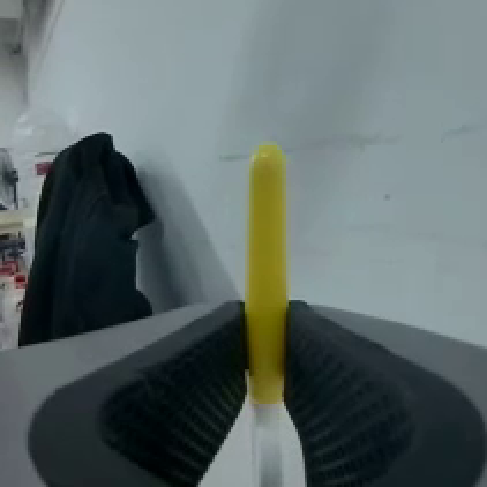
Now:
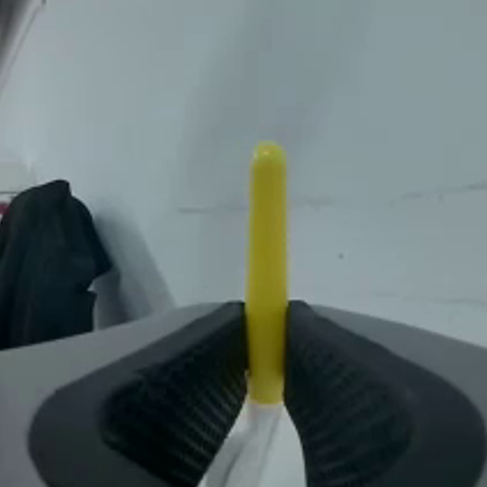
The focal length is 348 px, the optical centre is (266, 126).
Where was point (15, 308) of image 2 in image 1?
[58, 262]
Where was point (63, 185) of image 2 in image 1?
[104, 138]
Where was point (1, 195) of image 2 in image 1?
[46, 155]
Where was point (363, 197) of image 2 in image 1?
[411, 135]
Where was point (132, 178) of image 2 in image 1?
[174, 130]
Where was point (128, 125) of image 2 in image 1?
[168, 77]
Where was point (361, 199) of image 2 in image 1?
[409, 137]
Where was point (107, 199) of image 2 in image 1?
[149, 153]
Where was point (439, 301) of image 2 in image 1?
out of view
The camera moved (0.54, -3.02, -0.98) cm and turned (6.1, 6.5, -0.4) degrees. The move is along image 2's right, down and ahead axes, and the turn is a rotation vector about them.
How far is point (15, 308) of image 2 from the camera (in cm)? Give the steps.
Match in image 1: (58, 262)
Lens distortion: too large to triangulate
Depth ≈ 53.1 cm
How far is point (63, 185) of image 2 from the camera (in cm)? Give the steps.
Match in image 1: (104, 138)
Lens distortion: too large to triangulate
Depth ≈ 73.7 cm
